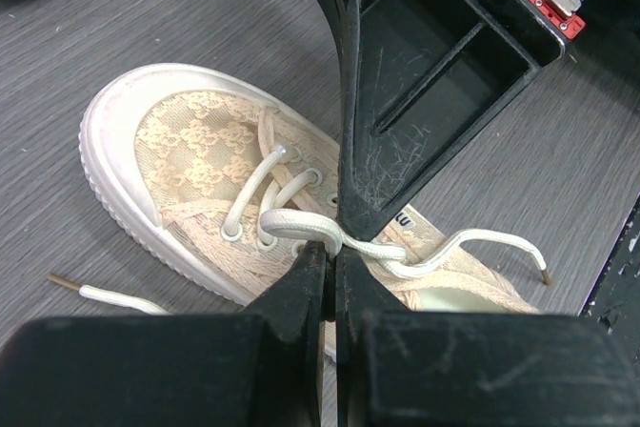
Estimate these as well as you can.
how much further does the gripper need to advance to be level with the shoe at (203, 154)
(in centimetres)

6 centimetres

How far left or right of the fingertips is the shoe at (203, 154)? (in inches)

Left by 2 inches

